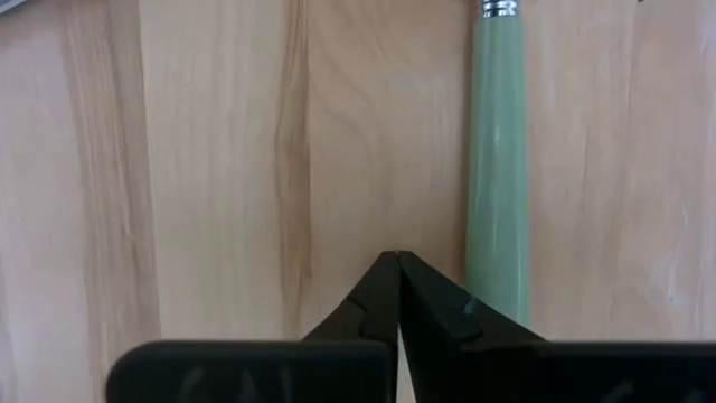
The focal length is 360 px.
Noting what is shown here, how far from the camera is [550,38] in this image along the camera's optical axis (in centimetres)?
9.3

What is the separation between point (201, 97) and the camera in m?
0.095

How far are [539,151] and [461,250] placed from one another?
0.113 feet

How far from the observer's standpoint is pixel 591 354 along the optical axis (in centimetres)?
3.5

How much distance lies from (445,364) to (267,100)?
0.075m

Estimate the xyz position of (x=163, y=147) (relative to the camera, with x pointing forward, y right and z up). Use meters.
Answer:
(0.098, -0.054, 0.015)

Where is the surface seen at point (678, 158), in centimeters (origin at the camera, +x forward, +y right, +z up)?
(9.7, 8.6, 1.2)

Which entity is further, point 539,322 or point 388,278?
point 539,322

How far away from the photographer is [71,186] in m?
0.099

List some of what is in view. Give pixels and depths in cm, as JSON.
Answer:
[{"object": "green-handled utensil", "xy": [499, 168], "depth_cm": 9.4}]

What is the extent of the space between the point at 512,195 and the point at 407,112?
1.39 inches

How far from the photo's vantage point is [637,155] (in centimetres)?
9.7

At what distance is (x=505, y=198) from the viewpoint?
95mm

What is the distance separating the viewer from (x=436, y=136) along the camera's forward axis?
3.89 inches

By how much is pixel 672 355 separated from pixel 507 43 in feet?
0.257

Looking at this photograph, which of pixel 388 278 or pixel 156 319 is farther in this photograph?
pixel 156 319

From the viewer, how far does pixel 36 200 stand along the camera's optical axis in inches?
3.91
